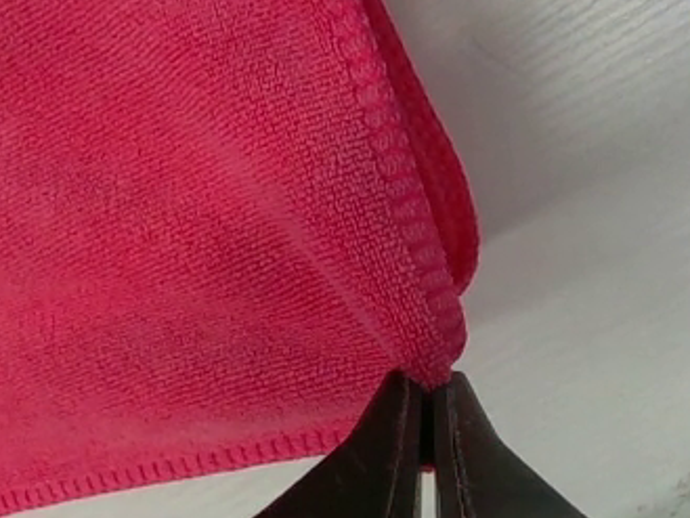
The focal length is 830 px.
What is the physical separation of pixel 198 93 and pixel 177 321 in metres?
0.051

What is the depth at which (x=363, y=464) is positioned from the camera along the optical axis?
9.7 centimetres

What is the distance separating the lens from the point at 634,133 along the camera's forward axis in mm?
159

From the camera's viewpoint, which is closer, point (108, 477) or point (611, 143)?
point (611, 143)

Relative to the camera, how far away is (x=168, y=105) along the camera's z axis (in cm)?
16.3

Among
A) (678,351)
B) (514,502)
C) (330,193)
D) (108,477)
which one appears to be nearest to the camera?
(514,502)

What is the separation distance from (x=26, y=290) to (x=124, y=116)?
1.94 inches

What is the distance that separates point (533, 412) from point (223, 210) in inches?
3.47

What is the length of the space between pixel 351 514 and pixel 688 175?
0.114 meters

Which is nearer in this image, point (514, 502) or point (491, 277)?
point (514, 502)

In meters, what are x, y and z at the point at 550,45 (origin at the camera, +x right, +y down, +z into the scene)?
(0.039, -0.040, 0.153)

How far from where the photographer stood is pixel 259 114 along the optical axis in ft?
0.518

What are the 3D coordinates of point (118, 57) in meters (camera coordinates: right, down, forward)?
(-0.042, -0.038, 0.162)

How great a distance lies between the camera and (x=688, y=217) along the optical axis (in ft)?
0.546

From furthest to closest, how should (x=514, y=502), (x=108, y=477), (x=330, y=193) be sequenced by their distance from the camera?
(x=108, y=477) > (x=330, y=193) > (x=514, y=502)

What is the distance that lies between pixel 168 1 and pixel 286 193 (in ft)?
0.133

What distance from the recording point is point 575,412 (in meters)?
0.195

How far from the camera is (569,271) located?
0.176m

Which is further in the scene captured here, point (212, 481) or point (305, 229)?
point (212, 481)

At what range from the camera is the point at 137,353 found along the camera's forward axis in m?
0.190

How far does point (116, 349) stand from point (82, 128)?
0.050 meters

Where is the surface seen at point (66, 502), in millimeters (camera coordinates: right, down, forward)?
(-75, 66, 230)

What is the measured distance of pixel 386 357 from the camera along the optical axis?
0.172m
